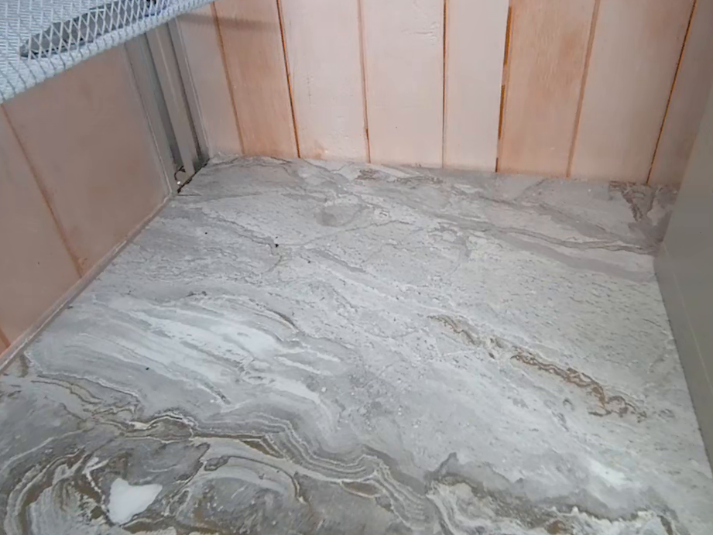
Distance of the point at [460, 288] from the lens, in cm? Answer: 31.5 cm
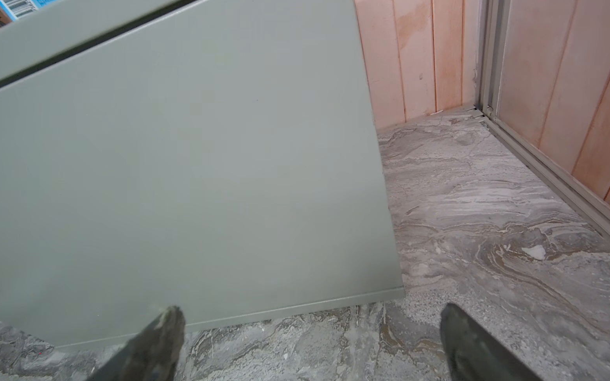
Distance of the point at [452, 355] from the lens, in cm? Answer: 9.1 cm
